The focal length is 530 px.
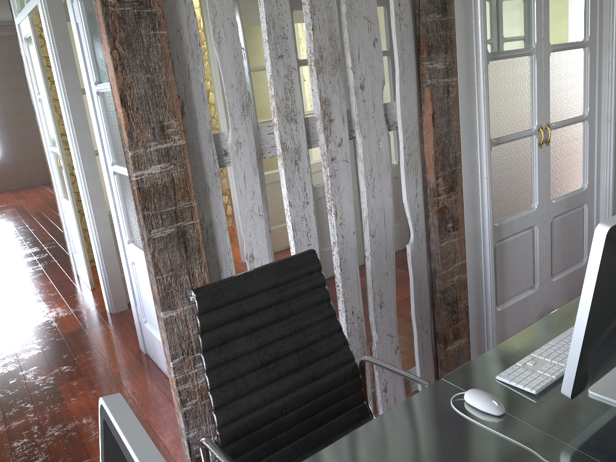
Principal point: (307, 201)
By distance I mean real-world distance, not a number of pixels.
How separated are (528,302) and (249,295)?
80.0 inches

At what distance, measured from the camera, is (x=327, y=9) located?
195cm

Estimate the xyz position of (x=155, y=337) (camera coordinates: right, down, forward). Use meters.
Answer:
(-0.85, 0.77, 2.98)

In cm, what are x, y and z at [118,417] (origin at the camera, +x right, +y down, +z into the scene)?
(-21, 24, 60)

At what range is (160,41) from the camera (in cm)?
158

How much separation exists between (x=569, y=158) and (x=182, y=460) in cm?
257

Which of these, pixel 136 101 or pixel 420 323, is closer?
pixel 136 101

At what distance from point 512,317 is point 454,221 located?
0.83 m

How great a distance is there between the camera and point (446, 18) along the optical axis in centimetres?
225

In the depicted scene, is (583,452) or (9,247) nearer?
(583,452)

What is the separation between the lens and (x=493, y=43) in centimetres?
253

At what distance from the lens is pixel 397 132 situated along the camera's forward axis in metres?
4.29

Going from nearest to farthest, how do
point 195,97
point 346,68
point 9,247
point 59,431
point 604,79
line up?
point 195,97 → point 346,68 → point 59,431 → point 604,79 → point 9,247

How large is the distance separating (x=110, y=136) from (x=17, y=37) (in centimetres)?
255

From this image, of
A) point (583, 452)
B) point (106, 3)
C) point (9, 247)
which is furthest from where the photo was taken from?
point (9, 247)

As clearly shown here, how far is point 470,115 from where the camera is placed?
2414 millimetres

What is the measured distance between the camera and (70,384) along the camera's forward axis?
3016 millimetres

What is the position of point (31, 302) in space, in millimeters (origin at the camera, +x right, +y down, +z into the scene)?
(-2243, 820, 4322)

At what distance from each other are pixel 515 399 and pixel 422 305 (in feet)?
3.84

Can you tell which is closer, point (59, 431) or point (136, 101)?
point (136, 101)

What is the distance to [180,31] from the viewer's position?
1.65m

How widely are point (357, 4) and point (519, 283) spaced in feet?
5.85

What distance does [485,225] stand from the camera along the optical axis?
2.57 metres
